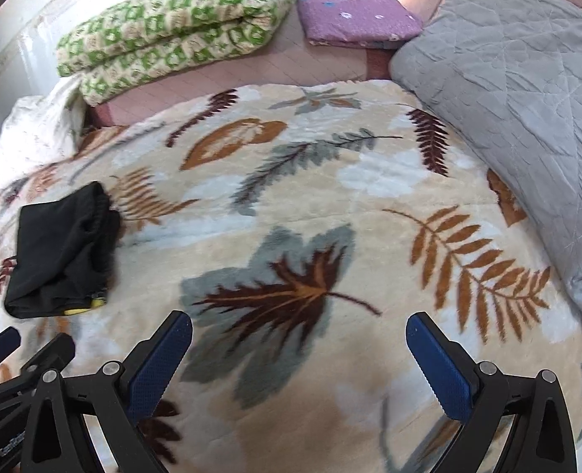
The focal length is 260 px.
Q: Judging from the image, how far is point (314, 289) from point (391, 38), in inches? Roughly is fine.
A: roughly 21 in
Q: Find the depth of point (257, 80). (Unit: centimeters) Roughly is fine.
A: It's roughly 48 cm from the lens.
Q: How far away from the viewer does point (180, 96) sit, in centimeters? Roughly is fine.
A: 48 cm, roughly.
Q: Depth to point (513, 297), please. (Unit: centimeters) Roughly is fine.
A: Its depth is about 15 cm.
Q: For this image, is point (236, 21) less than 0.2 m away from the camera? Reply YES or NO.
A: NO
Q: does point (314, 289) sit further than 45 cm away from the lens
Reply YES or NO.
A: NO
